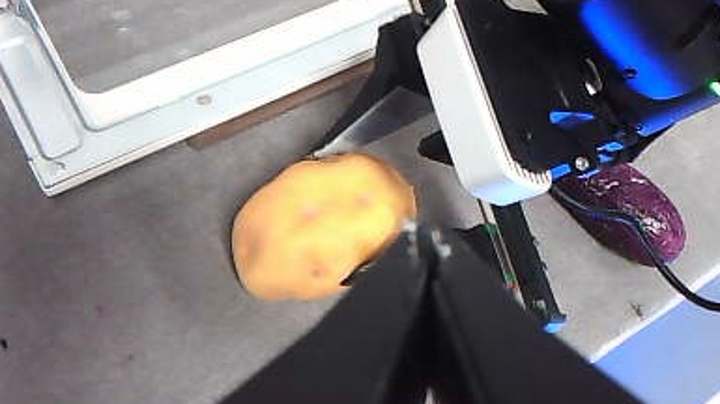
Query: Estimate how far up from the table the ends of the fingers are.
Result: Approx. 31.7 centimeters.
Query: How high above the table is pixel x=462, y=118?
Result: Approx. 18.0 centimeters.
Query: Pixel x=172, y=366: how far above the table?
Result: Approx. 0.0 centimeters.
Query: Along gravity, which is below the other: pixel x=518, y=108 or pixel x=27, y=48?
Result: Pixel x=27, y=48.
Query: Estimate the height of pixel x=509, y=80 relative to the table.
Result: Approx. 18.8 centimeters.
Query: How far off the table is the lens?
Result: Approx. 43.4 centimeters.
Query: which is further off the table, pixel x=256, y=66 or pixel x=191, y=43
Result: Pixel x=256, y=66.
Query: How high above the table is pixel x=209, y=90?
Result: Approx. 4.2 centimeters.
